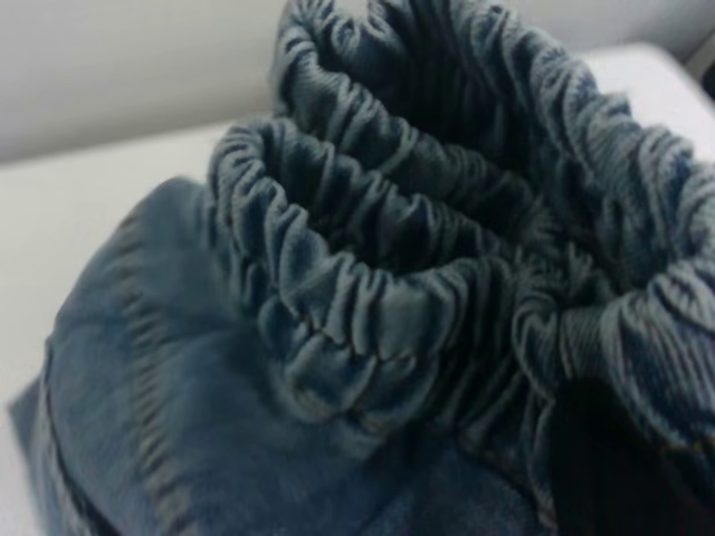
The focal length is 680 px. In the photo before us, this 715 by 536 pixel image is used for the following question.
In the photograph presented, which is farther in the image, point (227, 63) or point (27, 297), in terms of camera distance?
point (227, 63)

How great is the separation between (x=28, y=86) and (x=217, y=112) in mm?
114

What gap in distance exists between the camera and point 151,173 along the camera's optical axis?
13.64 inches

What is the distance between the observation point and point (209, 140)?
14.69 inches

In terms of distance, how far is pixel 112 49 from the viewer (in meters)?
0.367

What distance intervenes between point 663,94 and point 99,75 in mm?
400

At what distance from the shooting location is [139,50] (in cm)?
37.6

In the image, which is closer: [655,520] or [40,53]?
[655,520]

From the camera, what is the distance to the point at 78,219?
319mm

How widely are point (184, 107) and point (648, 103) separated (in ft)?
1.118

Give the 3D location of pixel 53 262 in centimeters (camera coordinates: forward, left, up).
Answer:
(30.3, 13.7, 0.6)

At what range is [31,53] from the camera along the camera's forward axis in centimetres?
34.6

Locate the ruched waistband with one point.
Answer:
(369, 280)

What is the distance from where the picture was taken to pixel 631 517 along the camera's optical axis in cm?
8.4

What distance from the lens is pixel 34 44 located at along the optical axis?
0.343 metres

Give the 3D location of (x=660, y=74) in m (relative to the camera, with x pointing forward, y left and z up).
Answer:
(0.536, -0.229, 0.157)

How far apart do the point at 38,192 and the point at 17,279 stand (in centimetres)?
4.8

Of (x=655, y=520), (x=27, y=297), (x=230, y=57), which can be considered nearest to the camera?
(x=655, y=520)
